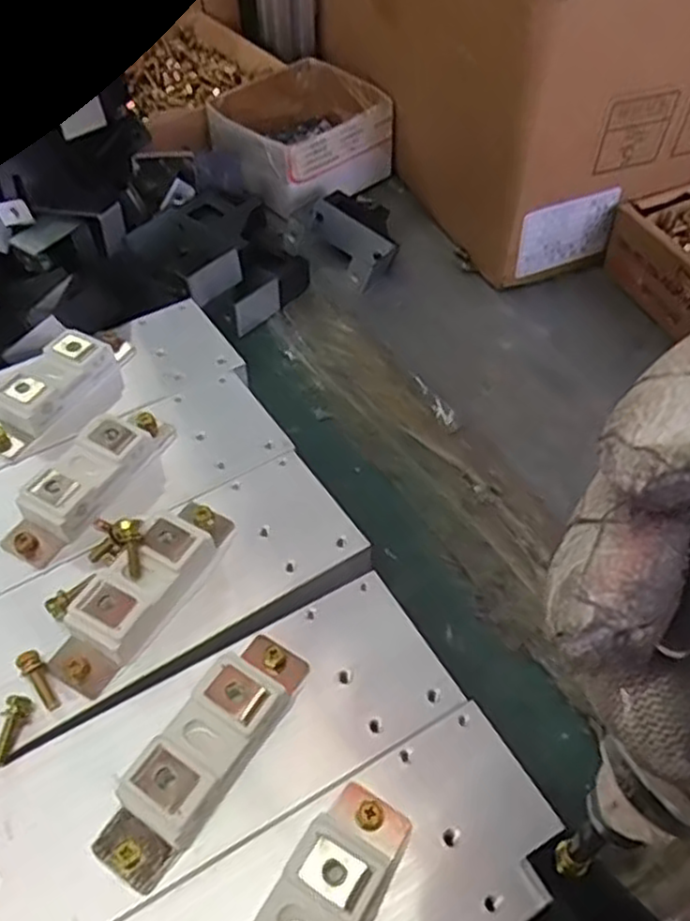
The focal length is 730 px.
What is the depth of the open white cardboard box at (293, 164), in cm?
57.0
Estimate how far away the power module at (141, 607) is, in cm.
29.2
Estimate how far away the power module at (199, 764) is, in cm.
25.0
